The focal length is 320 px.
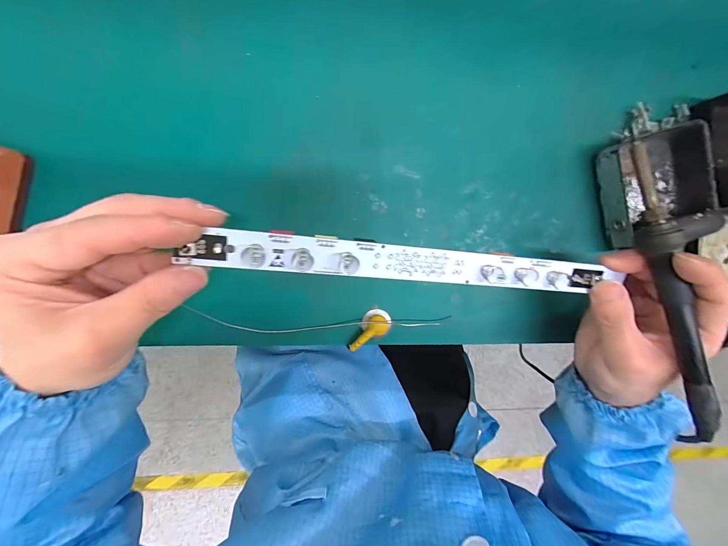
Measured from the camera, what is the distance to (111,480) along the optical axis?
0.253 m

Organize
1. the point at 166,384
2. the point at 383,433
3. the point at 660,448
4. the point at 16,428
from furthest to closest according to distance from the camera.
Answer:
the point at 166,384, the point at 383,433, the point at 660,448, the point at 16,428

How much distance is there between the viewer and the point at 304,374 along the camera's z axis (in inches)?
15.84

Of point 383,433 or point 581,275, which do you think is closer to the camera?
point 581,275

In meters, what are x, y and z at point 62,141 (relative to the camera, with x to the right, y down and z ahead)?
(-0.304, -0.133, 0.325)

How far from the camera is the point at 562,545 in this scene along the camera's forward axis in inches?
10.19

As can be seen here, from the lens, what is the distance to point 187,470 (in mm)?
1008

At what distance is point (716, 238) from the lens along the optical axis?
0.287 meters

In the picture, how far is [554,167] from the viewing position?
27.4 centimetres

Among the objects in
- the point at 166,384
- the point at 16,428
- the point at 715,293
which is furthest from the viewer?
the point at 166,384

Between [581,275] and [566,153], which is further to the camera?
[566,153]

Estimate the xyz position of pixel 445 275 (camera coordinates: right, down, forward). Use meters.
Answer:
(0.051, 0.001, 0.203)

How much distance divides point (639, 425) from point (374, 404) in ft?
0.818

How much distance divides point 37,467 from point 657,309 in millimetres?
378

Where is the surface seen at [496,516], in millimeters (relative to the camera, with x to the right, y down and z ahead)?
(102, 187, 247)

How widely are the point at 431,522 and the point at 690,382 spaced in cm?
19.9

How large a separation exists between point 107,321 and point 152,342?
0.355ft

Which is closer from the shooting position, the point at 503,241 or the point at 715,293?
the point at 715,293

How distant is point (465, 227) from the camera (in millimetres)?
274

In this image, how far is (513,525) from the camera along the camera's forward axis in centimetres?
24.1

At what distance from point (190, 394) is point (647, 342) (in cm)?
109.5

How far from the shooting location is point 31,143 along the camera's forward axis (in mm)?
316

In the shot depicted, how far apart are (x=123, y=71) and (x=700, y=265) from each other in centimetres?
50.2
